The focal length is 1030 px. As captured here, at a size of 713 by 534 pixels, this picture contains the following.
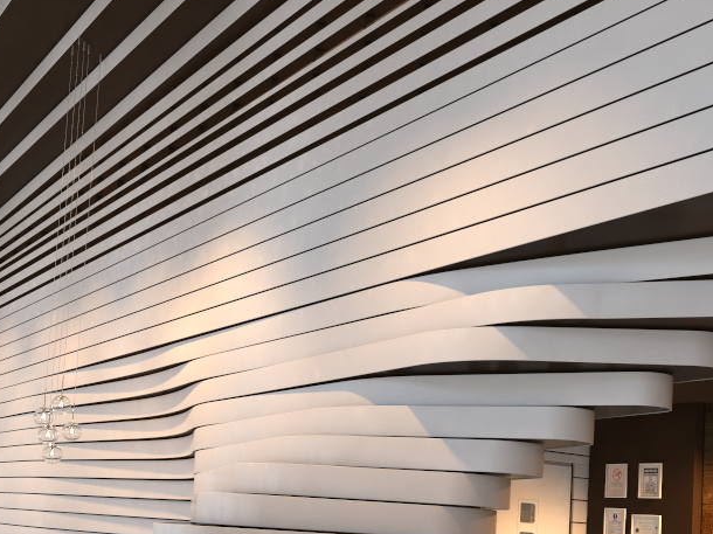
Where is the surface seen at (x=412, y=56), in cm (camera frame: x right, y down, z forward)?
(31, -118, 622)

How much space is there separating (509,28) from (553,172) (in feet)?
2.99

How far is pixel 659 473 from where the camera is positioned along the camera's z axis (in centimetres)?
766

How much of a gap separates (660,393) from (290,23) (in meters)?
4.04

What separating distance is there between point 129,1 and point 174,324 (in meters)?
2.63

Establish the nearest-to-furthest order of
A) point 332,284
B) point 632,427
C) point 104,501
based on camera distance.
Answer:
1. point 332,284
2. point 632,427
3. point 104,501

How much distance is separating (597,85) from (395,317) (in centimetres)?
167

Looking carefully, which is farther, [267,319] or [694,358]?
[267,319]

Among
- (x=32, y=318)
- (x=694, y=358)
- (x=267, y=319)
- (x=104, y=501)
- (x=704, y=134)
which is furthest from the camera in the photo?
(x=32, y=318)

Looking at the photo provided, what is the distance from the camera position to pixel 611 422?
8.17m

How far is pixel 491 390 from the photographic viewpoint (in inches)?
217

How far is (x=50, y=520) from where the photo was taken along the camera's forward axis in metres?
10.4

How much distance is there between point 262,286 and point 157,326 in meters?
1.76

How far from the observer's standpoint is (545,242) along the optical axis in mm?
5100

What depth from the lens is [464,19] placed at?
5875mm

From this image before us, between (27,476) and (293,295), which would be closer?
(293,295)

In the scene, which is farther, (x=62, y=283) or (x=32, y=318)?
(x=32, y=318)

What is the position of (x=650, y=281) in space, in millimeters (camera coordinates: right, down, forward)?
(1373, 77, 4986)

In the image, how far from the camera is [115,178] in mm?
10198

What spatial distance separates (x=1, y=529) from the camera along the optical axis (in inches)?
447

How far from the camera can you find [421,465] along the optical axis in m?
5.44

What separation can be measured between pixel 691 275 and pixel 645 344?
43 centimetres

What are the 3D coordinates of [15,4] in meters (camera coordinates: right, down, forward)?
(-2.94, -2.23, 9.22)
